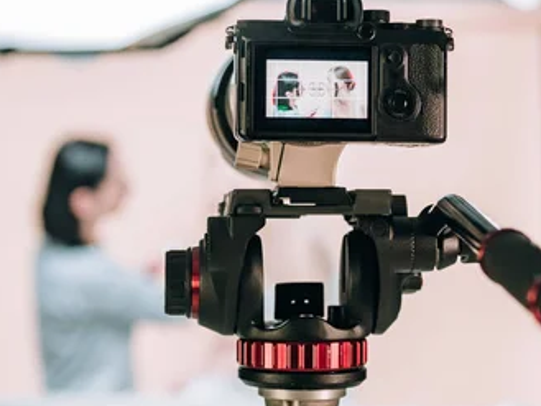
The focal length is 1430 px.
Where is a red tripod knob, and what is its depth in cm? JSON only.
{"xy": [301, 355], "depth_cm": 84.2}
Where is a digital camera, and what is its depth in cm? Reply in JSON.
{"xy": [339, 73], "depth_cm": 85.2}
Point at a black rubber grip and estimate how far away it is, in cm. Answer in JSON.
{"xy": [538, 281], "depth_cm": 73.5}
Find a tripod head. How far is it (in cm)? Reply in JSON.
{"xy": [360, 280], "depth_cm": 86.9}
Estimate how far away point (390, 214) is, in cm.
87.1
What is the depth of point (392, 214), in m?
0.88
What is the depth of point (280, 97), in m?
0.84
